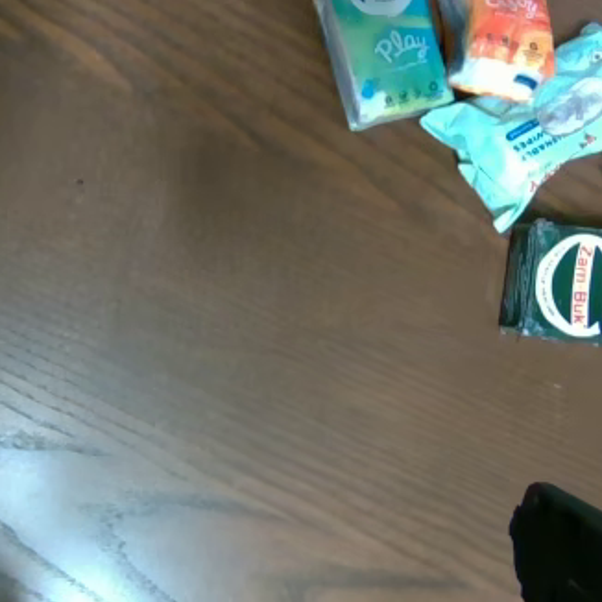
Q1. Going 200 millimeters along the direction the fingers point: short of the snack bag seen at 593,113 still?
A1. yes

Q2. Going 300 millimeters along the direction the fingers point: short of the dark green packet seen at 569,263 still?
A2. no

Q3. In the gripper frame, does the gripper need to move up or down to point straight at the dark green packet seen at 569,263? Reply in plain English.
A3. Shift down.

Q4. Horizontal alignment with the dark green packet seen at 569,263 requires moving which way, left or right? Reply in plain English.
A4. Pretty sure it's right.

